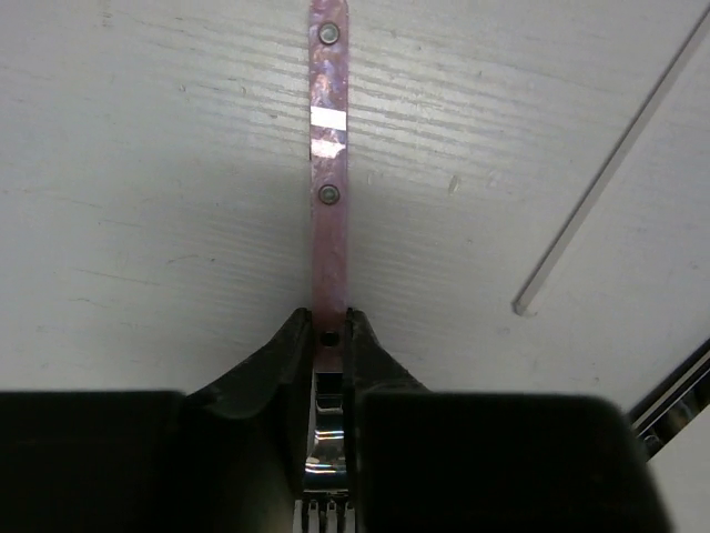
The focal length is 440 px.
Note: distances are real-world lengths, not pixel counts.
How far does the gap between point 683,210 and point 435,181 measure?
0.283 feet

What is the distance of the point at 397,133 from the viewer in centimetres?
13.8

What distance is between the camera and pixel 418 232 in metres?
0.145

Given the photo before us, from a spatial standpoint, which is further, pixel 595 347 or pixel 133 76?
pixel 595 347

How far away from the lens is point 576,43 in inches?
5.25

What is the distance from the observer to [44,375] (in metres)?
0.152

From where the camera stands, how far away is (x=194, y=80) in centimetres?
13.2

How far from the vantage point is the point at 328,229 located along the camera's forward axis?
14.0cm

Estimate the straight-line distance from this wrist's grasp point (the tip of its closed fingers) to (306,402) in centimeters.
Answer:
3.7

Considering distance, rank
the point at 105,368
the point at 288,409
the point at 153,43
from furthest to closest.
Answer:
1. the point at 105,368
2. the point at 153,43
3. the point at 288,409

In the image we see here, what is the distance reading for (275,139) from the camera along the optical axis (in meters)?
0.137

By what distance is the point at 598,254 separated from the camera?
0.149 meters

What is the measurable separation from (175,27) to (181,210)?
0.179 ft

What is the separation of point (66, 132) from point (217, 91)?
5.0cm

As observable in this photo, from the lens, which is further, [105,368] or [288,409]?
[105,368]

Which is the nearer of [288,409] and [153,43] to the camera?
[288,409]

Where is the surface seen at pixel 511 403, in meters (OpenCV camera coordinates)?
(0.013, 0.010, 0.034)

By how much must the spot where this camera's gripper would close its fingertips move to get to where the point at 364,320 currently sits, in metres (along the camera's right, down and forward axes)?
(0.011, -0.002, -0.018)

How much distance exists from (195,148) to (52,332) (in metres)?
0.082

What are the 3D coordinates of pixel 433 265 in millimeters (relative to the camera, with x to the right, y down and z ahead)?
(29, -2, 148)

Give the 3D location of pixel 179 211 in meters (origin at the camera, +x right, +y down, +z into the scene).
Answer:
(-0.054, -0.019, 0.141)

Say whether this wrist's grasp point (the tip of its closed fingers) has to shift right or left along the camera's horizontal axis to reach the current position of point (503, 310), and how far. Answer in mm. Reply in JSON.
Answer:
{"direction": "right", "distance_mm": 60}

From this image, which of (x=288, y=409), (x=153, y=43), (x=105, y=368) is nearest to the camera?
(x=288, y=409)

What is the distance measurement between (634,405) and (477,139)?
0.116 metres

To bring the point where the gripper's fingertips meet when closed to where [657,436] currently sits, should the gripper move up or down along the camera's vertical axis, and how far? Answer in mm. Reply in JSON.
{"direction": "down", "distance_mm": 43}

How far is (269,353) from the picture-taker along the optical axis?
0.332ft

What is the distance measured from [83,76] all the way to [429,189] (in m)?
0.112
